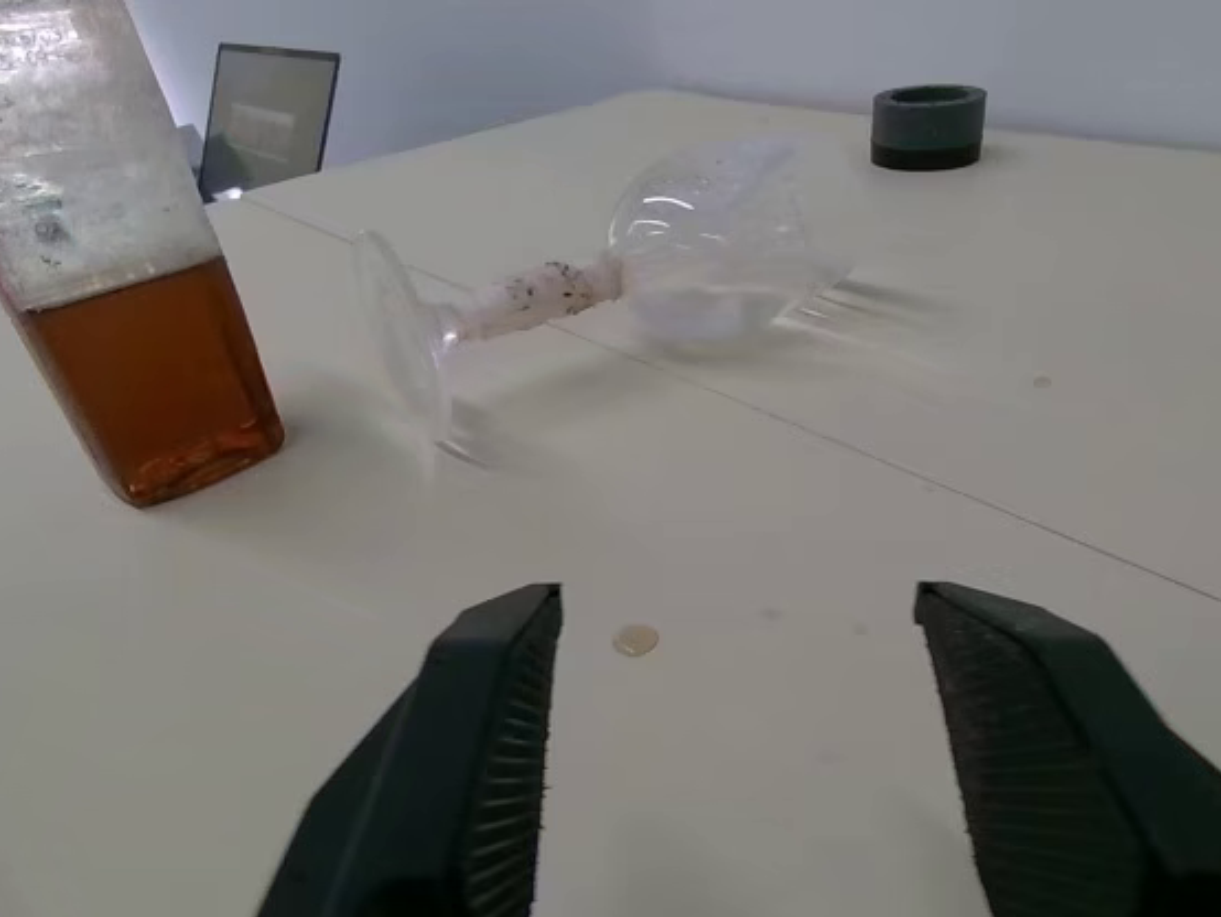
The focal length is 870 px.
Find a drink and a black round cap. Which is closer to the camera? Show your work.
Drink: at (150, 364), depth ≈ 25.1 cm
Black round cap: at (924, 122), depth ≈ 48.3 cm
Compare the depths: 25.1 < 48.3
Closer to the camera: drink
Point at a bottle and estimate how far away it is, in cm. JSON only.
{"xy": [82, 219], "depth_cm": 22.5}
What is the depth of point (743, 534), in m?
0.226
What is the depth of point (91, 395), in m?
0.245
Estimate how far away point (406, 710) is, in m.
0.069
